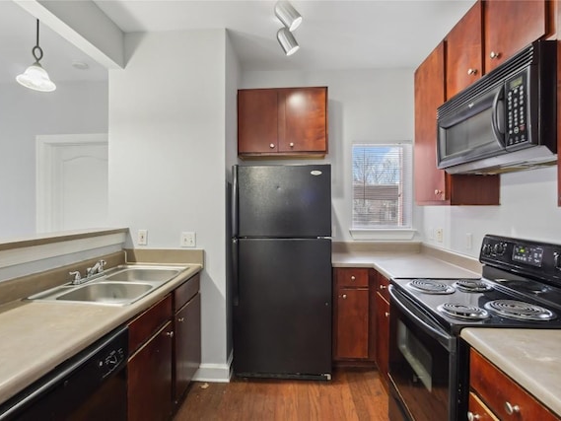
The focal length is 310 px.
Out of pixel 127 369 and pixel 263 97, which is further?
pixel 263 97

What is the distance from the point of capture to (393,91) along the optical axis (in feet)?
9.53

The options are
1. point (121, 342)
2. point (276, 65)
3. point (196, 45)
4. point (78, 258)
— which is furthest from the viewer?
point (276, 65)

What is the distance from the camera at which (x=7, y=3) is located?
1.93 meters

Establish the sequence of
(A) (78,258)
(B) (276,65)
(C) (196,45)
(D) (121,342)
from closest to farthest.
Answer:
(D) (121,342) < (A) (78,258) < (C) (196,45) < (B) (276,65)

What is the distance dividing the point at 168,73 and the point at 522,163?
2.25 m

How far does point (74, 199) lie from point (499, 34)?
11.7ft

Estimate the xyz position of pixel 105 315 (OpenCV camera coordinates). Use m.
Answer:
(-0.70, 0.42, 1.22)

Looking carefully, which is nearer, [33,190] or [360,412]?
[360,412]

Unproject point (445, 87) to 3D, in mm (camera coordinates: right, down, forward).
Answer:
(983, -737, 1848)

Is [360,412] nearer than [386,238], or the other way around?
[360,412]

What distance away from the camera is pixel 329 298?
88.3 inches

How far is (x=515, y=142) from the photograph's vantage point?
1173mm

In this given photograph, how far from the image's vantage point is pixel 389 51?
2.59 m

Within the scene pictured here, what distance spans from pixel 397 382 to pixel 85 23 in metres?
2.77

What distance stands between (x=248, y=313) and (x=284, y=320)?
0.87 ft

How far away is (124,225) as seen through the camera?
7.47 feet

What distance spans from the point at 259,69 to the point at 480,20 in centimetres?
186

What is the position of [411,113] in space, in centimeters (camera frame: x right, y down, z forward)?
(123, -91, 290)

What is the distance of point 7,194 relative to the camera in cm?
306

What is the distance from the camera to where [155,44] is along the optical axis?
7.39 feet

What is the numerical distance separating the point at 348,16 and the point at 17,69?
3023 mm

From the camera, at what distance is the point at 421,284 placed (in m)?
1.67
